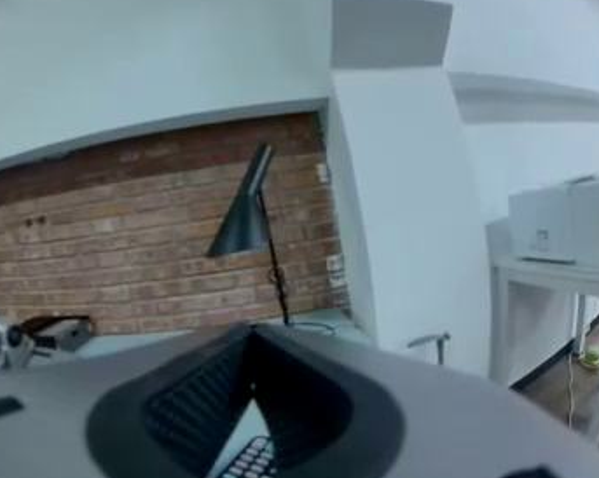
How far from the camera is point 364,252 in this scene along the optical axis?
71.9 centimetres

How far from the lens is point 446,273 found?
2.416ft

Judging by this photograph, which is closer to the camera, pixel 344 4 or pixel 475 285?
pixel 344 4

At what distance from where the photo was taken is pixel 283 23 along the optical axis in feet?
2.178

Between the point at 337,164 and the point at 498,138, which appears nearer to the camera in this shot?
the point at 337,164

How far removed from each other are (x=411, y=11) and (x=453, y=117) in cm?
34.1

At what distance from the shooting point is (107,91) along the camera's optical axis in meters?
0.571

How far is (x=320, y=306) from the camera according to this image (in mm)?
874

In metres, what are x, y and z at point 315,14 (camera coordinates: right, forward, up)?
(0.067, 0.597, 0.638)

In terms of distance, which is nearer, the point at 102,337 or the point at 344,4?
the point at 344,4

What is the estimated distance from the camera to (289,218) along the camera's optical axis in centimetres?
83.7

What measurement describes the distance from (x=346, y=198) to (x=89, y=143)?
0.816m

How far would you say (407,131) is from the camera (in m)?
0.694

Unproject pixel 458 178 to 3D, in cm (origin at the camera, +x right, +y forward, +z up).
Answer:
(48.1, 73.0, 16.6)

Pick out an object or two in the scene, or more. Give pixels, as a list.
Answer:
- calculator [248, 466]

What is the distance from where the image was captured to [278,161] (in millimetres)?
819

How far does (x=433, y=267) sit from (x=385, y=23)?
2.262 ft

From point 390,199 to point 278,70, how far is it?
491 millimetres
